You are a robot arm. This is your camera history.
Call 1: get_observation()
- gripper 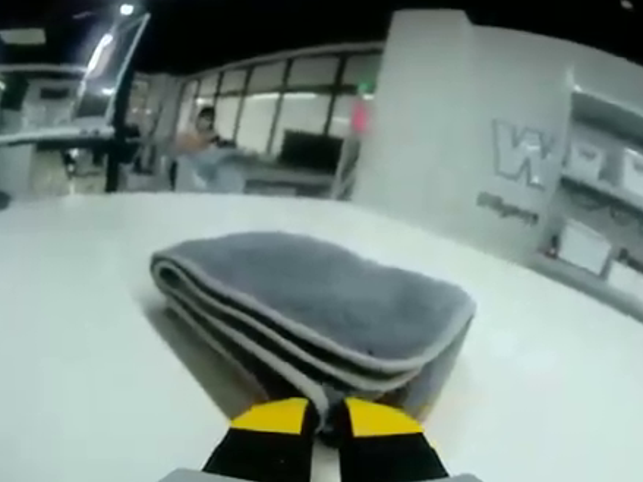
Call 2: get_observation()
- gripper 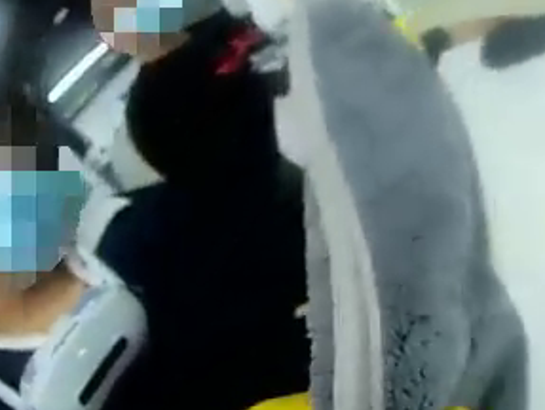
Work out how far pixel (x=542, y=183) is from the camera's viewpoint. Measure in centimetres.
24.3 centimeters
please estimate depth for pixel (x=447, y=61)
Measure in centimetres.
45.7 centimeters
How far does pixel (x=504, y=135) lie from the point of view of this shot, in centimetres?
30.2 centimeters
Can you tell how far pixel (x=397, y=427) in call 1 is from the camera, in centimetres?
8.2 centimeters
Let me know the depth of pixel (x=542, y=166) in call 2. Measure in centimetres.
25.1 centimeters
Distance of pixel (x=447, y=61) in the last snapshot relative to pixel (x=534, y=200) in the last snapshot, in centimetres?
28.7 centimeters
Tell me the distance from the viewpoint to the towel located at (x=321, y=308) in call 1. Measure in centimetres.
14.9 centimeters
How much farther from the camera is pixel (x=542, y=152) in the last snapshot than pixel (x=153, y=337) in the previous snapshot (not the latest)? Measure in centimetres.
7.9 centimeters
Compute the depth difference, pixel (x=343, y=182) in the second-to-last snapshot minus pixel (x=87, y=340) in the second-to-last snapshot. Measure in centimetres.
262.8 centimeters
